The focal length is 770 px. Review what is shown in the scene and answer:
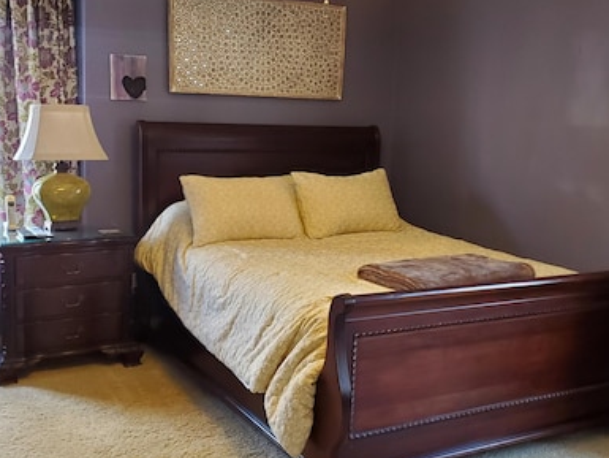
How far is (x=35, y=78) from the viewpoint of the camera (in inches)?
166

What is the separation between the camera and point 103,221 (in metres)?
4.37

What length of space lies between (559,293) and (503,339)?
308mm

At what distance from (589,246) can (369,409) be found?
1.86 meters

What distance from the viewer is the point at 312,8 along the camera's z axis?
472 cm

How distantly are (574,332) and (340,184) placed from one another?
1720 millimetres

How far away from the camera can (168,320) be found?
13.8 ft

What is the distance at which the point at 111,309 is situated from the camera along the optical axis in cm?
407

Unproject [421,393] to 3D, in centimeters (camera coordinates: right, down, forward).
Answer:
(42, 60, 276)

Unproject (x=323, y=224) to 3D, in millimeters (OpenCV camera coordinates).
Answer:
(106, -26, 4210)

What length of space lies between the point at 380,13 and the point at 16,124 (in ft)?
7.74

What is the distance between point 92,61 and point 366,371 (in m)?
2.53

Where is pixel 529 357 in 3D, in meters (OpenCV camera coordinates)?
(0.89, 0.51, 2.99)

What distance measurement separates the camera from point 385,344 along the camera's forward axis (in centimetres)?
265

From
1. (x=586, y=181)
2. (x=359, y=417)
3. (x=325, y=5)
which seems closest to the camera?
(x=359, y=417)

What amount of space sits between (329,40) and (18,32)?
1813 millimetres

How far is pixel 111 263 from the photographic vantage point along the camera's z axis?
4037mm

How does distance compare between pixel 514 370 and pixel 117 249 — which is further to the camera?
pixel 117 249

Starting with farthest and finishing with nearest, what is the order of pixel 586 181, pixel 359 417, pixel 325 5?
pixel 325 5, pixel 586 181, pixel 359 417

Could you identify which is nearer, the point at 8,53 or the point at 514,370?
the point at 514,370

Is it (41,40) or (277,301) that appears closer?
(277,301)

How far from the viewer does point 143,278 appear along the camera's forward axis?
438 cm

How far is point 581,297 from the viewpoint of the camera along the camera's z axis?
3064 millimetres
